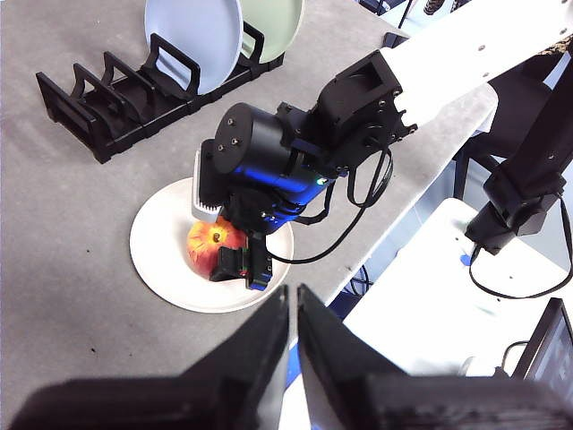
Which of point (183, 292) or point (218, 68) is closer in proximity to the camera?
point (183, 292)

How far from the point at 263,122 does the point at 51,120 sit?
1.424 feet

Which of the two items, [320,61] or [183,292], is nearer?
[183,292]

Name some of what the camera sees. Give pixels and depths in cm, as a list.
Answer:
- apple (209, 243): 44.3 cm
- black plate rack (98, 107): 59.7 cm

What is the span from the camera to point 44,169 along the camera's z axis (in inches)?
21.36

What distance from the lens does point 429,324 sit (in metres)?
0.519

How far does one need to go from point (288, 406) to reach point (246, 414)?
15.68 inches

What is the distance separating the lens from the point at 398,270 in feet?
1.829

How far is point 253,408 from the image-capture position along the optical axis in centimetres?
7.6

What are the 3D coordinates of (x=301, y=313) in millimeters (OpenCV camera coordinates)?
(2, 26, 109)

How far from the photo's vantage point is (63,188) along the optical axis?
53.2 centimetres

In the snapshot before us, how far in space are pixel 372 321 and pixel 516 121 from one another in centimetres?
121.9

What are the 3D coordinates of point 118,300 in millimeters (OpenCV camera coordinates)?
(-198, 96, 463)

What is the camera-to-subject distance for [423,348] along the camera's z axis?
19.63 inches

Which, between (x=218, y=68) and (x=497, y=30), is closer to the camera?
(x=497, y=30)

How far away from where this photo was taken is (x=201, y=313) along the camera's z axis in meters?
0.472

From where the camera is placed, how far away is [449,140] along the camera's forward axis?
74.9 cm

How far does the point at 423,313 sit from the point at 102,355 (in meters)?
0.381
